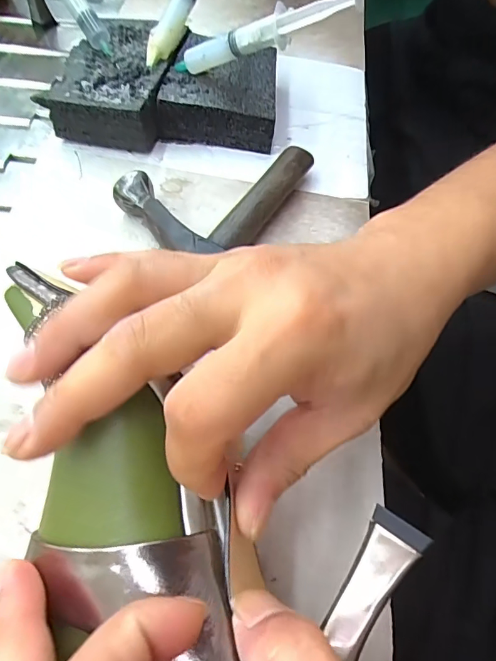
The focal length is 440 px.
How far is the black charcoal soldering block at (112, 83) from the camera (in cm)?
35.5
